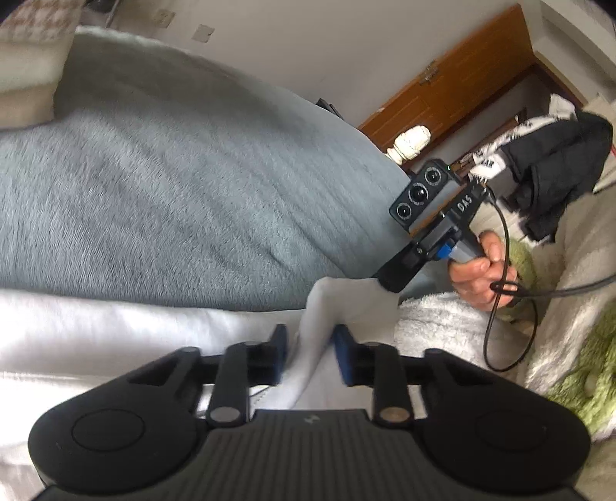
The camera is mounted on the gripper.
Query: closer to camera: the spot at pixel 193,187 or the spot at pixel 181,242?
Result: The spot at pixel 181,242.
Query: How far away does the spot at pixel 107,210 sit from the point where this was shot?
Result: 135 mm.
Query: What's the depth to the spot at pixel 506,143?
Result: 923 mm.
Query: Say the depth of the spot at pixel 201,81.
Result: 291 mm.
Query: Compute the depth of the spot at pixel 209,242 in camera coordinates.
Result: 184 mm.
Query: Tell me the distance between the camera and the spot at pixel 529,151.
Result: 831 mm.
